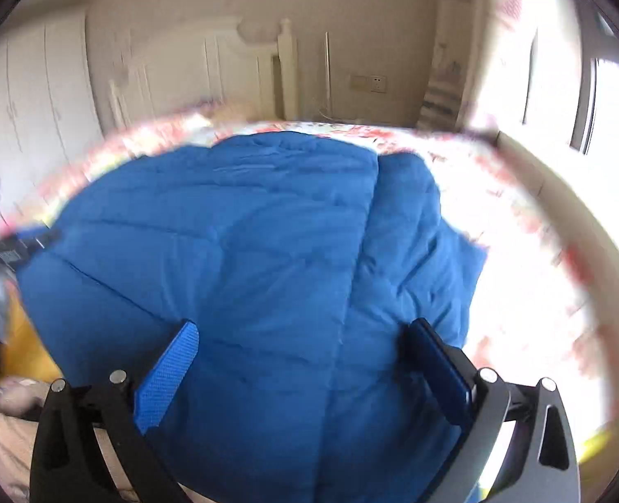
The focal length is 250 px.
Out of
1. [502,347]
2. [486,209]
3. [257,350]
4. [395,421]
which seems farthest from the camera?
[486,209]

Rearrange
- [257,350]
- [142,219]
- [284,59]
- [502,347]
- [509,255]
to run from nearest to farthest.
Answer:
1. [257,350]
2. [502,347]
3. [142,219]
4. [509,255]
5. [284,59]

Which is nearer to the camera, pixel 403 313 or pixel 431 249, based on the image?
pixel 403 313

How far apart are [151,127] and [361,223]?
0.706 meters

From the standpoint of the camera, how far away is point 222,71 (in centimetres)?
102.6

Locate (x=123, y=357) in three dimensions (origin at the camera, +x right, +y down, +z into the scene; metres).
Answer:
(-0.101, 0.058, 0.101)

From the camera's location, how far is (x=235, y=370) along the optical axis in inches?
3.96

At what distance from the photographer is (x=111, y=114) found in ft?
4.179

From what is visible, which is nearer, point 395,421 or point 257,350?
point 395,421

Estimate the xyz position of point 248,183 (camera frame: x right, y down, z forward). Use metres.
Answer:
(-0.047, -0.052, 0.185)

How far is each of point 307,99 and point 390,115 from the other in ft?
1.337

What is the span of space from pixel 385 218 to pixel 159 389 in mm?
146

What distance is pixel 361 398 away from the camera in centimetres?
9.3

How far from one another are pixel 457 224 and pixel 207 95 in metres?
1.422

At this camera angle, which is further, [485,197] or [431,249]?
[485,197]

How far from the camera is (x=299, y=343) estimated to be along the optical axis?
0.107 m

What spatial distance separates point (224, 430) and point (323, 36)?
1295 mm

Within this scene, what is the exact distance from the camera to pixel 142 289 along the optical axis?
0.419ft

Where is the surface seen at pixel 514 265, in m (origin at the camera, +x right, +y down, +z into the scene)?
(0.198, 0.013, 0.185)

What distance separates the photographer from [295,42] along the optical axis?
0.872 metres

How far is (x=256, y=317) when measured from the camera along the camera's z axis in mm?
115

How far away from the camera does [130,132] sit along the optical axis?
533 mm
